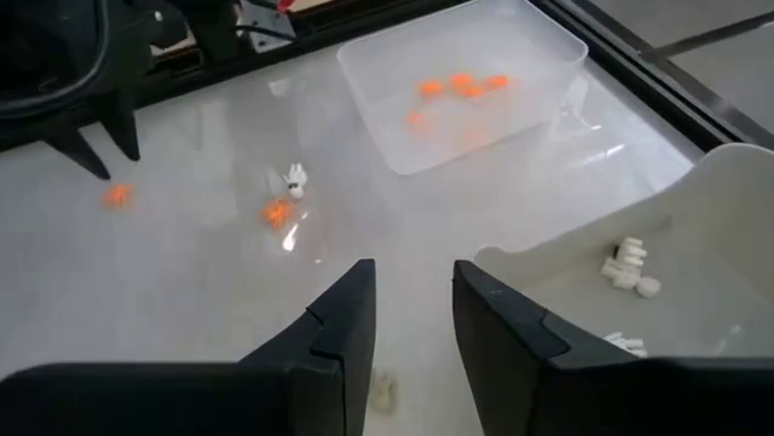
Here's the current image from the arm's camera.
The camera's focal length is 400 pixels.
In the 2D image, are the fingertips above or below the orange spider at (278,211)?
below

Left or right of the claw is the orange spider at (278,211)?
left

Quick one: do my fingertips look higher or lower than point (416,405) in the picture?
higher

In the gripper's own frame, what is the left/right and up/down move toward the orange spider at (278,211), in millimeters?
103 to the left, 61 down

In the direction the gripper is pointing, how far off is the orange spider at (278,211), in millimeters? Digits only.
225

